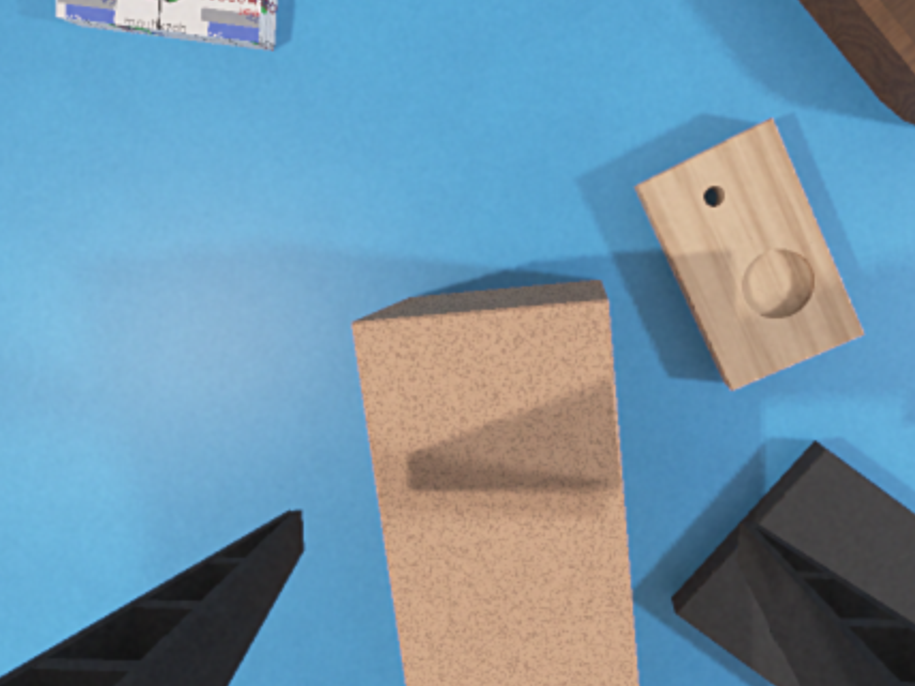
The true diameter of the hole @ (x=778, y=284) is 2.3 cm.
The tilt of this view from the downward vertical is 17°.
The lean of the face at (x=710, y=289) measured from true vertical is 90°.
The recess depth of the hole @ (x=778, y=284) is 0.4 cm.
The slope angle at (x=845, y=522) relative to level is 0°.
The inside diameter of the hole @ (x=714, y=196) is 0.7 cm.
